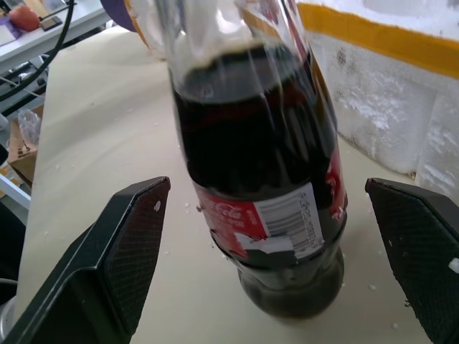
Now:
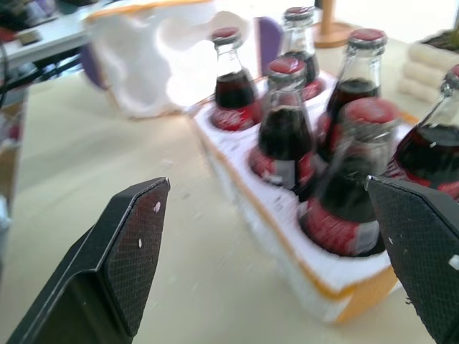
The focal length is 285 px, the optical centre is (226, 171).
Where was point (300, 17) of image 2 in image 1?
out of view
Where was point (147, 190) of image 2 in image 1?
on the gripper
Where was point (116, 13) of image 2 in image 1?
out of view
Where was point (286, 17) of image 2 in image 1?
out of view
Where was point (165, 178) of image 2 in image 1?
on the gripper
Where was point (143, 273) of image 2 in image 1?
on the gripper
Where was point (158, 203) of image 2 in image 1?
on the gripper
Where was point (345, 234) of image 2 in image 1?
out of view
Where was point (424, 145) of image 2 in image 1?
out of view
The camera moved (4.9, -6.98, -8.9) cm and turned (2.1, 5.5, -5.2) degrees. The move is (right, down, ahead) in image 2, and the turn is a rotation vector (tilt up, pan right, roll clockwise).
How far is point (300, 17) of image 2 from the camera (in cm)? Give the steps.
In image 1: out of view, so can't triangulate
Depth by eye ≈ 27.9 cm
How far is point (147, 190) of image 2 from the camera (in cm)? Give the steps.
In image 1: it moves with the camera, so can't triangulate
Depth by eye ≈ 8.3 cm
